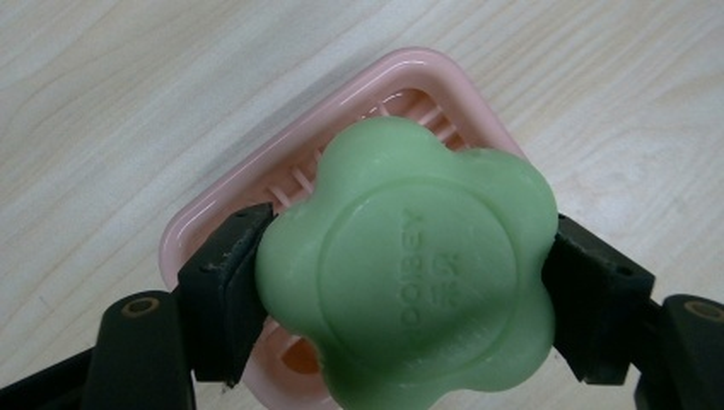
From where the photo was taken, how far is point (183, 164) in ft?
0.495

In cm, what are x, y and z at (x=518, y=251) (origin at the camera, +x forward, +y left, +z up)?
(7.3, -3.1, -0.9)

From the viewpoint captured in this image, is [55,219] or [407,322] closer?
[407,322]

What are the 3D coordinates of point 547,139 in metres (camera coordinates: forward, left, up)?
(0.160, -0.081, 0.028)

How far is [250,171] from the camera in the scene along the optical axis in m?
0.124

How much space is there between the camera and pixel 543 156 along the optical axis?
0.160m

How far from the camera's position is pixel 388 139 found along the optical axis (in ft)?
0.234

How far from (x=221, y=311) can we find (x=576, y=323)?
70 millimetres

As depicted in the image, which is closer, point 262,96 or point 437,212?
point 437,212

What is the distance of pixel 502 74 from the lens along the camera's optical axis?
15.8 centimetres

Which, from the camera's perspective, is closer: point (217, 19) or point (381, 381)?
point (381, 381)

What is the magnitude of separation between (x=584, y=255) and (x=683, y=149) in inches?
5.50

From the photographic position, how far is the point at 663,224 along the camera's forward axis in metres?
0.164

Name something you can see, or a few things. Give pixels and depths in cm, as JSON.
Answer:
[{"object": "green flower-shaped soap", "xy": [407, 267], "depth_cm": 7.1}, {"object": "pink dish", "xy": [258, 180], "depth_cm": 12.7}]

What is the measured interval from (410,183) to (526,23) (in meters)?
0.131

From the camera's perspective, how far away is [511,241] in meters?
0.072

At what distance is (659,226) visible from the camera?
0.164 metres

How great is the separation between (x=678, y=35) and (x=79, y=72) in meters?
0.255
